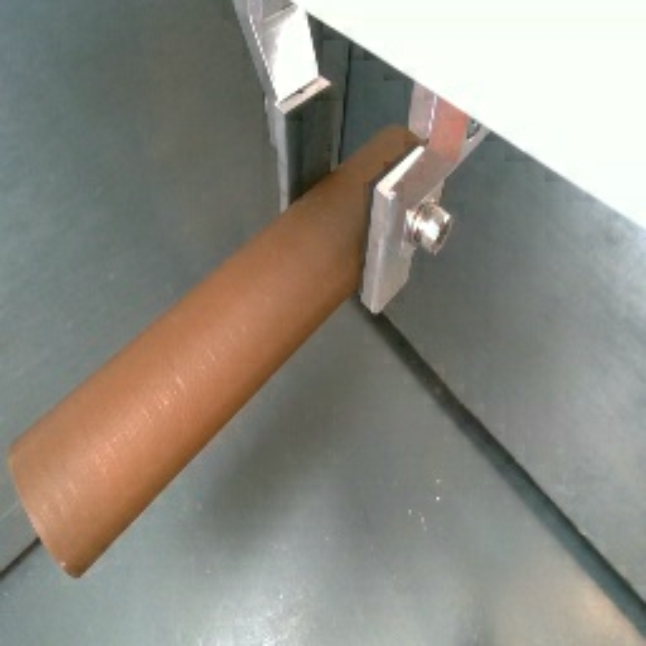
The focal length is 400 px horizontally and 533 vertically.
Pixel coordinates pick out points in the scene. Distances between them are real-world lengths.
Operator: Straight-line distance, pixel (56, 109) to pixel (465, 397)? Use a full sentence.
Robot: Measured in 3D, the distance from pixel (56, 109) to pixel (465, 397) is 24.8 centimetres.
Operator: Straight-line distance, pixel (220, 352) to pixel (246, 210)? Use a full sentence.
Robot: Measured in 3D, the distance from pixel (220, 352) to pixel (246, 210) is 14.7 centimetres.
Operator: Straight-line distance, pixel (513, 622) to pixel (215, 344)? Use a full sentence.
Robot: Measured in 3D, the distance from pixel (513, 622) to pixel (215, 344) is 18.9 centimetres.
